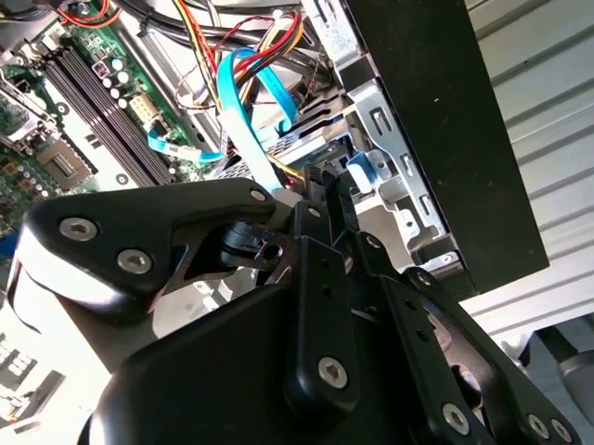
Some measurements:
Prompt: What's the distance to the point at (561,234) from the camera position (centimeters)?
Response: That's 36.1 cm.

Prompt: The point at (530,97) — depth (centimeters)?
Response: Looks like 30.0 cm.

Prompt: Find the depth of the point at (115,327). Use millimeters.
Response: I'd say 70 mm.

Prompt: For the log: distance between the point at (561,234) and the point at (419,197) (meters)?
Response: That's roughly 0.288 m.

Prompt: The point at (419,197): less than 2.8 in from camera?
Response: No

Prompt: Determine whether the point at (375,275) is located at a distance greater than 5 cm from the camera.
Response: Yes

